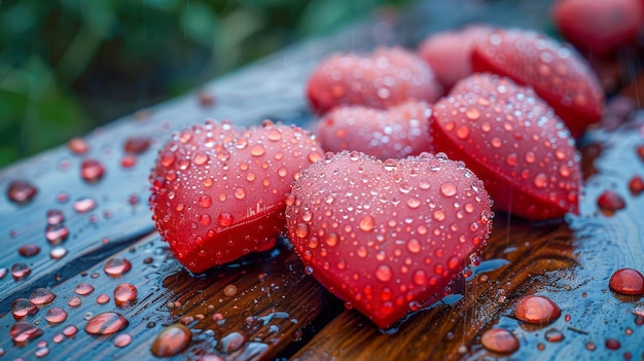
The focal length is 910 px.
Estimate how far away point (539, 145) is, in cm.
19.3
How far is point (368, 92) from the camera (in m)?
0.23
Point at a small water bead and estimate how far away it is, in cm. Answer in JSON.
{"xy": [106, 323], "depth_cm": 17.7}
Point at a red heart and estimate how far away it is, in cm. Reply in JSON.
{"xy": [387, 227], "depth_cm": 16.6}
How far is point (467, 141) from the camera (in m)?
0.19
